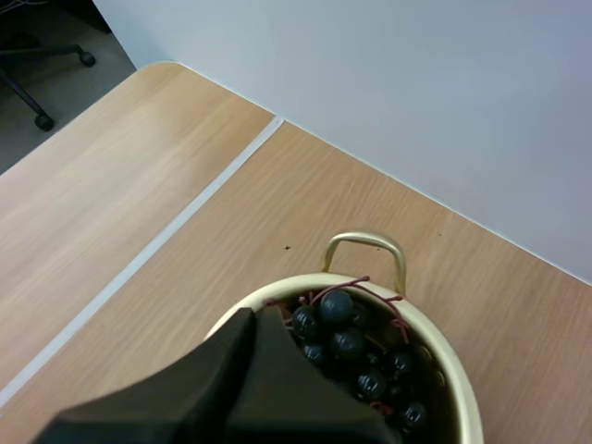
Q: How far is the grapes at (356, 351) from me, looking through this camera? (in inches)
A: 8.1
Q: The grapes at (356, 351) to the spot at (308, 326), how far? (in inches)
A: 1.2
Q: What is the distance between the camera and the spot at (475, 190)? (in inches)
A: 11.1
